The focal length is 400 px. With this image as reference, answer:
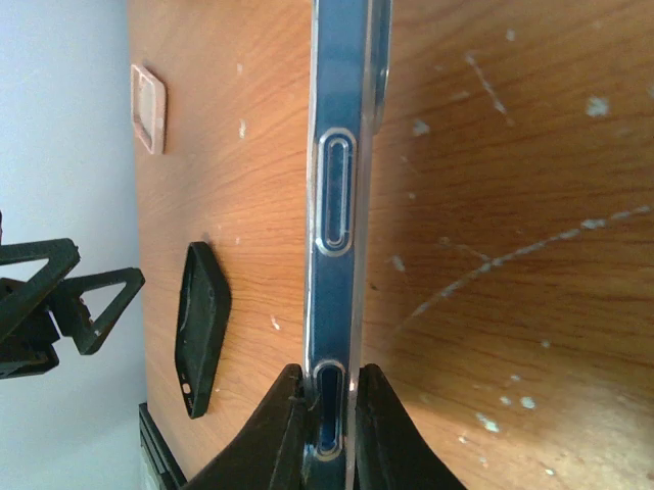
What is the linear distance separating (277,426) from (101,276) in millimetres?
318

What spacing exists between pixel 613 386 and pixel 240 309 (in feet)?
0.715

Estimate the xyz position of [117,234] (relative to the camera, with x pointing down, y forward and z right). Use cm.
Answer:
(-1.5, 66.2, -34.9)

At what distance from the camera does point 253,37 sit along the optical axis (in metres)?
0.232

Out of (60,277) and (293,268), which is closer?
(293,268)

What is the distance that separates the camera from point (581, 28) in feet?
0.291

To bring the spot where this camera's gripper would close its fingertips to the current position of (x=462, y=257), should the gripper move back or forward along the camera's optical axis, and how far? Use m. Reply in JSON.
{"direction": "forward", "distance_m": 0.023}

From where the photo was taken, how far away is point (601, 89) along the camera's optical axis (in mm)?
86

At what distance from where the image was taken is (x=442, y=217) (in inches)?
4.87

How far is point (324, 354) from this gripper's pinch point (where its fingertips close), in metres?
0.023

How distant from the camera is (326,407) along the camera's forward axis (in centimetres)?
7.9

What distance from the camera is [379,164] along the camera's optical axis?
0.482 ft

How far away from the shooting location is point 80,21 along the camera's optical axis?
0.631 meters

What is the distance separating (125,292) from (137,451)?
50.2 cm

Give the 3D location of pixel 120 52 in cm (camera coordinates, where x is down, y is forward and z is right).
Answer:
(-32.0, 66.4, -34.7)

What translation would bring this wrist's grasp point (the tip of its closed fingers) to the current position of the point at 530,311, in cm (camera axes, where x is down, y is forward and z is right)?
(-1.5, 0.6, 5.1)

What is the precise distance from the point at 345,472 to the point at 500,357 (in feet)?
0.179

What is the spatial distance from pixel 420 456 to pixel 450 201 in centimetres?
8.1

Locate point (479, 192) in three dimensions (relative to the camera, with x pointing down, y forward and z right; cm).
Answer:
(-1.4, 11.3, 4.3)

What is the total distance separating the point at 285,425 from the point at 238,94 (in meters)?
0.232

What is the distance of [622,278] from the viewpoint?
0.084 meters

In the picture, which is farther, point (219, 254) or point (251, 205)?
point (219, 254)

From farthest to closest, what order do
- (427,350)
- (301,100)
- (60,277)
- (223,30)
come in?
(223,30)
(60,277)
(301,100)
(427,350)

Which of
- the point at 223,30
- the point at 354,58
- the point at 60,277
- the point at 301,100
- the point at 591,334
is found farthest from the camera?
the point at 223,30

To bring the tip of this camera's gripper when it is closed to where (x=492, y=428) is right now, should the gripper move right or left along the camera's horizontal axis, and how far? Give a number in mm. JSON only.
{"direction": "right", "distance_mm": 45}

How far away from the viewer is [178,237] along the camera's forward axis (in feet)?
1.306
